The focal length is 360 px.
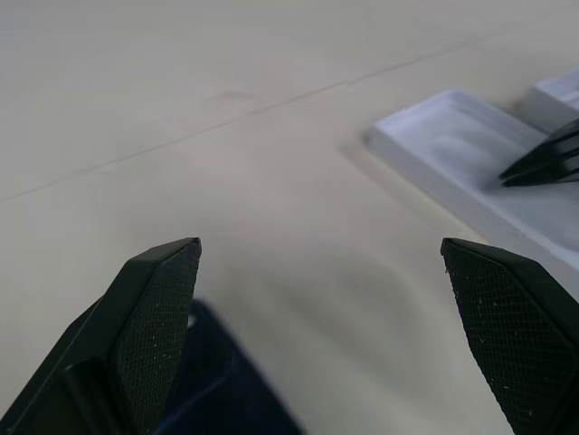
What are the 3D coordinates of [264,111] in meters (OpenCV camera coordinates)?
(-0.020, -0.085, 0.280)

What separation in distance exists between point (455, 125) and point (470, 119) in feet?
0.067

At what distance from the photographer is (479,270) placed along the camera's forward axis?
8.3 cm

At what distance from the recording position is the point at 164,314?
0.074m

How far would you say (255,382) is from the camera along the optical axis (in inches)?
5.41

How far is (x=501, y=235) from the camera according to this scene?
0.196 meters

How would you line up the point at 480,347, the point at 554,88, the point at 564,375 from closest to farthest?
the point at 564,375 < the point at 480,347 < the point at 554,88

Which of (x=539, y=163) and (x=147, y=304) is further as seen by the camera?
(x=539, y=163)

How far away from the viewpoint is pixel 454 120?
27.6cm

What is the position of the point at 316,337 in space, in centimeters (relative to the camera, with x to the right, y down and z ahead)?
(1.1, 5.0, 15.1)

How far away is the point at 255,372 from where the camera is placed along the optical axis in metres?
0.141

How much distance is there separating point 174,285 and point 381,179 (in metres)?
0.179

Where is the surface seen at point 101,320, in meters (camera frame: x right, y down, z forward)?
(-0.032, 0.017, 0.060)

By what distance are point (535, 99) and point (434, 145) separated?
10.9cm

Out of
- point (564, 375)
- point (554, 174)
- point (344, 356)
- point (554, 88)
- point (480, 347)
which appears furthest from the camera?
point (554, 88)

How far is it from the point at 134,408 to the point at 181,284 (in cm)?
3.0

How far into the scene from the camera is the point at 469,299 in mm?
88

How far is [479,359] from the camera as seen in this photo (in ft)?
0.270

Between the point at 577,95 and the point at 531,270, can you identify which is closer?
the point at 531,270

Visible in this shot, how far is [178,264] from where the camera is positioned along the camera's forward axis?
8.4 centimetres

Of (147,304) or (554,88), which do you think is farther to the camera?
(554,88)

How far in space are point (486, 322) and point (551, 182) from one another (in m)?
0.177
